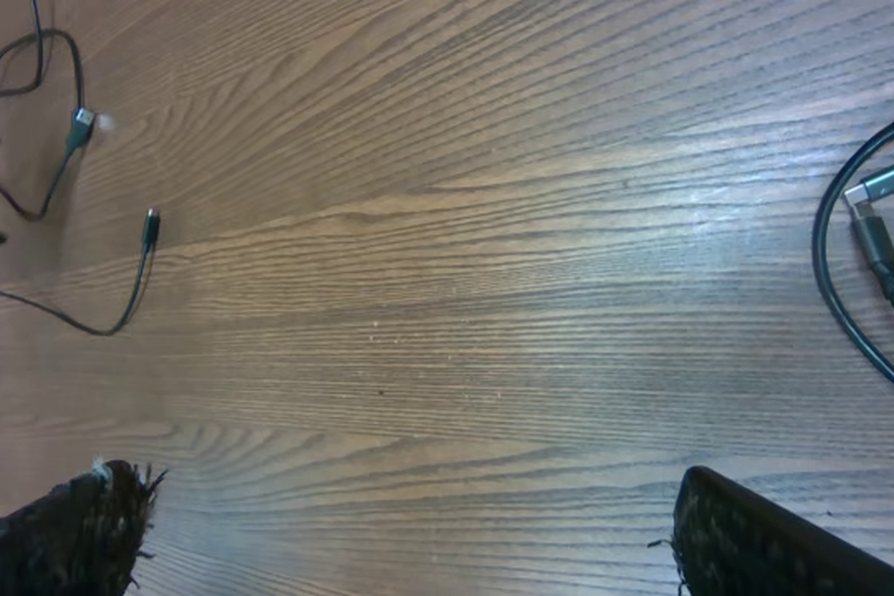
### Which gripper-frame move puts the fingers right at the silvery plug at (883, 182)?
right: 19 cm; up: 2 cm; forward: 15 cm

